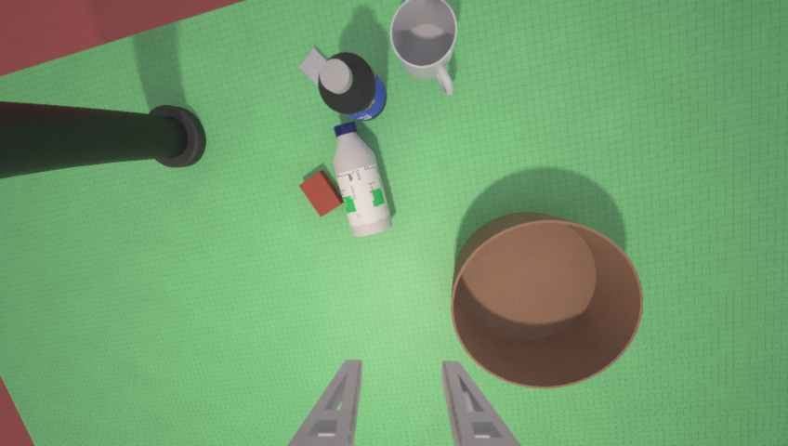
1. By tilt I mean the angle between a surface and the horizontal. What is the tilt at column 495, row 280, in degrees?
0 degrees
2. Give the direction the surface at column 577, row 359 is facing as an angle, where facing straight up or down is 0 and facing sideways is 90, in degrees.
85 degrees
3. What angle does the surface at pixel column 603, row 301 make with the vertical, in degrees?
5 degrees
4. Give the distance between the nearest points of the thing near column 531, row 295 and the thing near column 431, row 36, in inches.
6.7 inches
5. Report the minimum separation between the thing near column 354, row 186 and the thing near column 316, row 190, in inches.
0.4 inches
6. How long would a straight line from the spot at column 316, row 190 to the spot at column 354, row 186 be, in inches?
3.0 inches
